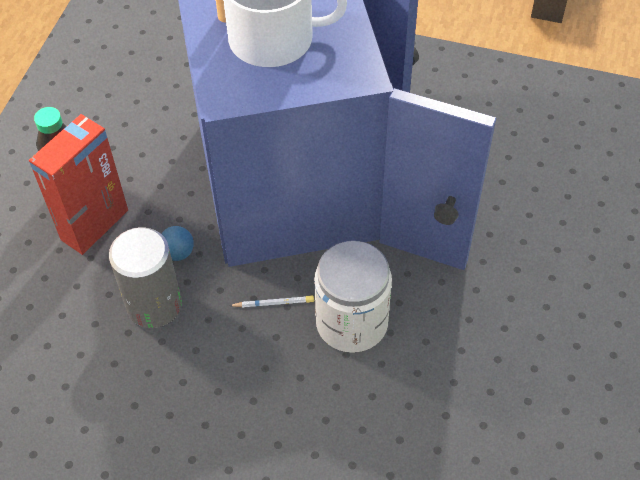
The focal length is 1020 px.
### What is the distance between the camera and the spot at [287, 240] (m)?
1.2

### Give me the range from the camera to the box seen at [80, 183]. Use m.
1.2

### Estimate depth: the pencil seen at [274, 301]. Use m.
1.2

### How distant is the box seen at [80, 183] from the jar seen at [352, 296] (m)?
0.3

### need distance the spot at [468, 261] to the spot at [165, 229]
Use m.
0.4

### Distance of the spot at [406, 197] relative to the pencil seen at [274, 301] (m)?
0.2

